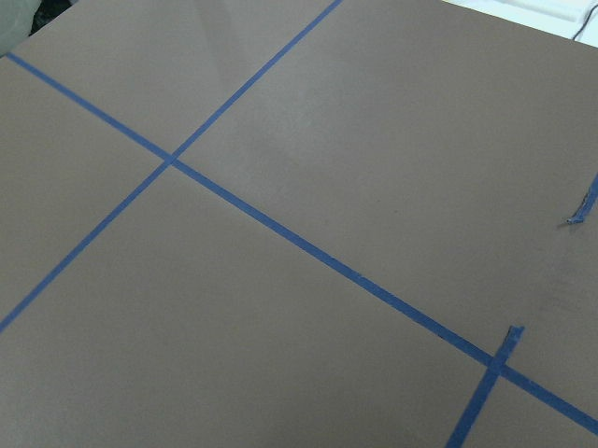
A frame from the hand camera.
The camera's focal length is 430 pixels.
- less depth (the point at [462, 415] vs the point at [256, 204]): point at [462, 415]
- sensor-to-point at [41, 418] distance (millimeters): 391
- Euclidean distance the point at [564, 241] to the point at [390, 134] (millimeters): 205
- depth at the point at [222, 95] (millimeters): 561
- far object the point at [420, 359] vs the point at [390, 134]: point at [390, 134]
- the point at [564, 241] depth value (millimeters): 398
